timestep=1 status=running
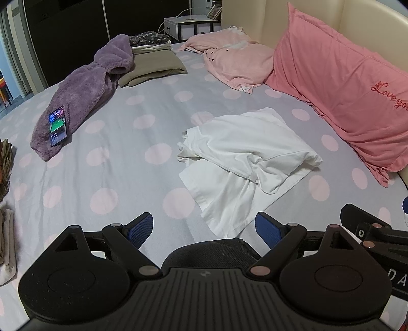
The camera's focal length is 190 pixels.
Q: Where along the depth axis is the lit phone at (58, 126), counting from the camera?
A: 47.2 cm
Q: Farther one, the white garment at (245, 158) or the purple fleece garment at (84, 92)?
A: The purple fleece garment
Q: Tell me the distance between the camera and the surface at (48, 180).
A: 39.9 cm
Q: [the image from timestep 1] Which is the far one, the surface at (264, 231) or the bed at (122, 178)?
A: The bed at (122, 178)
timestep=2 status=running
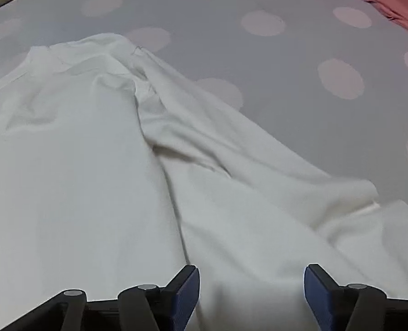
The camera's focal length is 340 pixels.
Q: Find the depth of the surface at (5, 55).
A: 40.8 cm
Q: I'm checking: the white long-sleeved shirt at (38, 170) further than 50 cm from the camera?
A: No
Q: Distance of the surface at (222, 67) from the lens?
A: 37.2 cm
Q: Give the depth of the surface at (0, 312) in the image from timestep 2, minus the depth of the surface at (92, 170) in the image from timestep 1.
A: -21.1 cm
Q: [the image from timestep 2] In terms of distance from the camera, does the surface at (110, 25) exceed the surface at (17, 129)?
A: Yes
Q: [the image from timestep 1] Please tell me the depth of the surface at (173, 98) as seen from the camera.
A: 60.2 cm
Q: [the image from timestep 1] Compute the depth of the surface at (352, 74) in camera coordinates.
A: 39.6 cm
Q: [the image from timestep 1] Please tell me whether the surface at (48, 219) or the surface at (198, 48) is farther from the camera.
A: The surface at (198, 48)
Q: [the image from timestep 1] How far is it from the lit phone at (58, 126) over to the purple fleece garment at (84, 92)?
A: 15.7 cm
